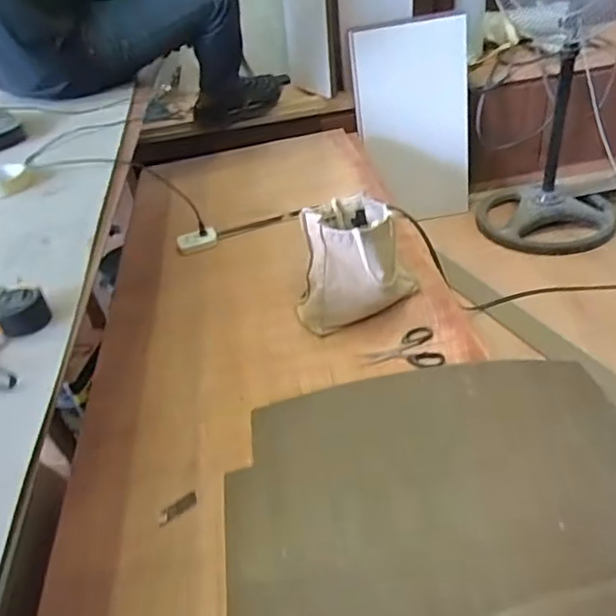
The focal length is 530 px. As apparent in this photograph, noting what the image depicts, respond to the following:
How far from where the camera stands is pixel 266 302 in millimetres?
994

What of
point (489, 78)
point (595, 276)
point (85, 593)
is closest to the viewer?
point (85, 593)

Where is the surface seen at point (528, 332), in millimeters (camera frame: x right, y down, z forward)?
(576, 63, 1390)

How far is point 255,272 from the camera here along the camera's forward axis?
1.080 metres

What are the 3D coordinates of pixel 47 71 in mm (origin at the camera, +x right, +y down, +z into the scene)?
(-576, -523, 1180)

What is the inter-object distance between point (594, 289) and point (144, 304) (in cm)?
120.3

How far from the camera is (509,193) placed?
6.400 feet

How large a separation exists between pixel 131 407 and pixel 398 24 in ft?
4.442

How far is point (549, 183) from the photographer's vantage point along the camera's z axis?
1729 millimetres

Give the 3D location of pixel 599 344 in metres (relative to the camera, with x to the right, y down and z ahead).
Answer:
(0.730, 0.093, 1.337)

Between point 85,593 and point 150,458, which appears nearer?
point 85,593

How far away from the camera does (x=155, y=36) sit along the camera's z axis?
1175mm

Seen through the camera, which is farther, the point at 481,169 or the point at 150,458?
the point at 481,169

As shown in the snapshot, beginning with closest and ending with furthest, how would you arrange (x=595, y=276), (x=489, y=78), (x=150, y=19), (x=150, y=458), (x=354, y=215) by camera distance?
(x=150, y=458), (x=354, y=215), (x=150, y=19), (x=595, y=276), (x=489, y=78)

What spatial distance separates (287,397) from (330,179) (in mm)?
733

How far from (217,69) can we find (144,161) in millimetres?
337

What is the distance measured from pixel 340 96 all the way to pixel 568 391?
1.251m

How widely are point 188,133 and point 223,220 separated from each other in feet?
1.835

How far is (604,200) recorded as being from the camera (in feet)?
5.838

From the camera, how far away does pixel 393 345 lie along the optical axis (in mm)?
849

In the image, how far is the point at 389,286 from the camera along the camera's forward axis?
844 mm

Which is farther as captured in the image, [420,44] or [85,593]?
[420,44]

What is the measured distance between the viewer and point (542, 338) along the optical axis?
4.507 ft
